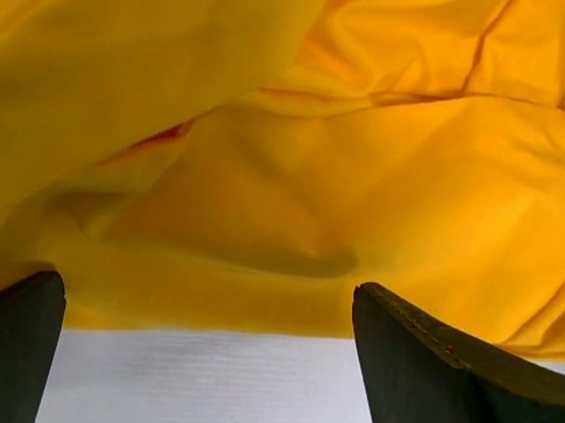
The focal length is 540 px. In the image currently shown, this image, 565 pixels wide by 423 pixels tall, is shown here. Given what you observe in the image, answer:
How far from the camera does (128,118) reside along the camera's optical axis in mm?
132

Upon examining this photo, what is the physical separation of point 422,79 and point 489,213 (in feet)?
0.176

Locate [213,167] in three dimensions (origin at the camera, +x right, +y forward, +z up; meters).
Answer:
(-0.020, 0.157, 0.013)

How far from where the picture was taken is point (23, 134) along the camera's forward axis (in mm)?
112

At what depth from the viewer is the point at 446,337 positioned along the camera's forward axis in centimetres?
10.1

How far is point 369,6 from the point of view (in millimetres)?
160

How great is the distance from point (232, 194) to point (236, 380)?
83 millimetres

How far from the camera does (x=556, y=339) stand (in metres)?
0.231

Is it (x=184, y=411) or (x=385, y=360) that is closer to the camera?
(x=385, y=360)

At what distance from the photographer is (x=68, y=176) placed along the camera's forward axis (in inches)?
4.99

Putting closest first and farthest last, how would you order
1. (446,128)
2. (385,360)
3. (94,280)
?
(385,360)
(94,280)
(446,128)

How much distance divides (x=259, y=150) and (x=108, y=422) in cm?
11.2

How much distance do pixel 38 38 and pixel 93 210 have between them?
0.048 metres

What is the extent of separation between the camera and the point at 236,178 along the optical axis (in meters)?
0.161

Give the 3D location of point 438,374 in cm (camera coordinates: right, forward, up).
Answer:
(2.6, 9.1, -2.7)

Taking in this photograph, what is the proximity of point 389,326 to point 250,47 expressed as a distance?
80 mm

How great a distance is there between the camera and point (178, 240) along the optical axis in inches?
6.00

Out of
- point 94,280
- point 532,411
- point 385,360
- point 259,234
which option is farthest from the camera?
point 259,234

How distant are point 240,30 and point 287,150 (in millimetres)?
39

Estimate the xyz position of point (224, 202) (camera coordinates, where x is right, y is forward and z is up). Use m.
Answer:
(-0.018, 0.159, 0.003)

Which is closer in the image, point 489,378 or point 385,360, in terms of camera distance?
point 489,378

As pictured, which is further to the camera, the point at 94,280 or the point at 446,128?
the point at 446,128

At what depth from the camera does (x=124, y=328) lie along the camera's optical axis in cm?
16.5
